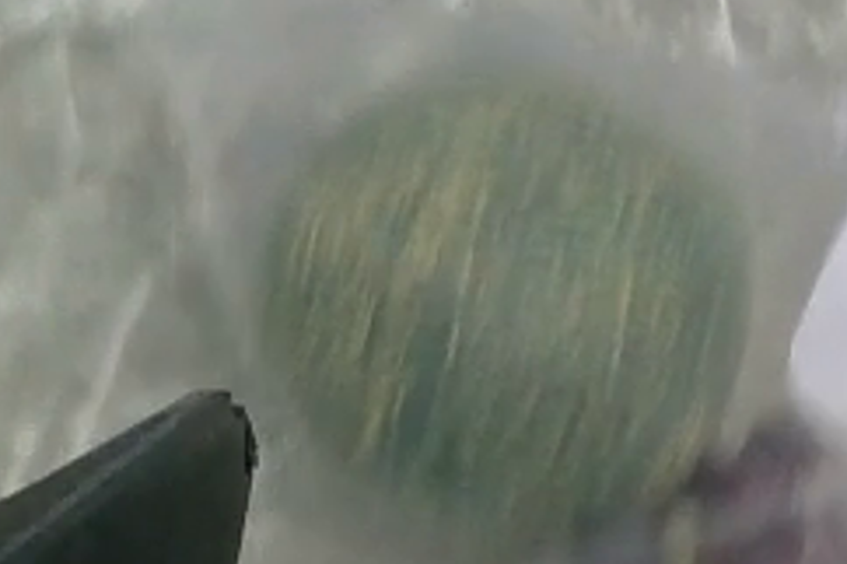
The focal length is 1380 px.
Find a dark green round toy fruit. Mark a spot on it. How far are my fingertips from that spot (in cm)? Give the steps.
Where the fingertips would meet: pixel (563, 431), depth ~ 14.9 cm
Dark green round toy fruit: pixel (502, 313), depth ~ 44.2 cm
Forward = object depth - fingertip depth = 44.2 - 14.9 = 29.3 cm
Right of the fingertips ~ -3.1 cm
Down from the fingertips ~ -0.3 cm
Distance = sqrt(forward**2 + right**2 + down**2) = sqrt(29.3**2 + (-3.1)**2 + (-0.3)**2) = 29.5 cm
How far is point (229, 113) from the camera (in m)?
0.403
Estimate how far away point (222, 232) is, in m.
0.397
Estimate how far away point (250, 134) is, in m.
0.405
